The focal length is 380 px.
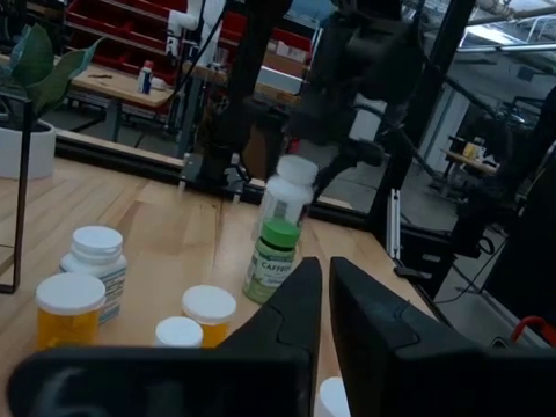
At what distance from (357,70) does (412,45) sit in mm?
59

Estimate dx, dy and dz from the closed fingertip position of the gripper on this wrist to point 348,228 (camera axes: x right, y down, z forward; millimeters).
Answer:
(138, 24, 699)

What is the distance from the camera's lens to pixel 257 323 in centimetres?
6.6

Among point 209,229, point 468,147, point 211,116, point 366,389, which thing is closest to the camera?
point 366,389

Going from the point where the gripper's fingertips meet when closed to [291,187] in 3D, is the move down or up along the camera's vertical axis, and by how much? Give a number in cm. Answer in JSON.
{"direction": "up", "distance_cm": 4.5}

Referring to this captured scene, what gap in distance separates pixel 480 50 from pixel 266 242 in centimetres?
482.5

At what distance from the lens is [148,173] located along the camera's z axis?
0.74 m

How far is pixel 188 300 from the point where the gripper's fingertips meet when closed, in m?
0.23

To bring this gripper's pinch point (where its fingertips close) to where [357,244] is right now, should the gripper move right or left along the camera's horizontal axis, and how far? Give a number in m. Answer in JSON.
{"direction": "right", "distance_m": 0.142}

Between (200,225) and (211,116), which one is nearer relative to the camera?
(200,225)

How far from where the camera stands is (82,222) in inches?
20.32

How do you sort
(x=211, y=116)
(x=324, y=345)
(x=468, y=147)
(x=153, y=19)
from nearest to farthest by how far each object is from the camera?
1. (x=324, y=345)
2. (x=211, y=116)
3. (x=153, y=19)
4. (x=468, y=147)

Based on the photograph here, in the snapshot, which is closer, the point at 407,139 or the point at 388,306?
the point at 388,306

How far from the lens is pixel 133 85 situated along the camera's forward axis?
2231 mm

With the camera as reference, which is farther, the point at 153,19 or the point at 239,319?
the point at 153,19

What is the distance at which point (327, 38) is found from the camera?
0.41m

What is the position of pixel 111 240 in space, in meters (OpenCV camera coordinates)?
(-0.144, 0.028, 0.332)

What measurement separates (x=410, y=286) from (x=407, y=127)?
0.33 m

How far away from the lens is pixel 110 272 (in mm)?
332

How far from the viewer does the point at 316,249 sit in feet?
2.17

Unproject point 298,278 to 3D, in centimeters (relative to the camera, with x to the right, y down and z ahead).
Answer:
(0.5, 1.7, 8.8)

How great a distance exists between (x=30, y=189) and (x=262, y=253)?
38.1 cm

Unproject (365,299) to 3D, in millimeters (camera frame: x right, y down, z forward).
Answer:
(18, 19, 77)

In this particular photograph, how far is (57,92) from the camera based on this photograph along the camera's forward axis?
572 mm

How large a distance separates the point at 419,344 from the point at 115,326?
13.99 inches

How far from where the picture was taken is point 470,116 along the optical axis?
406.5cm

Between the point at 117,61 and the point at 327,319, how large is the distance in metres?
3.29
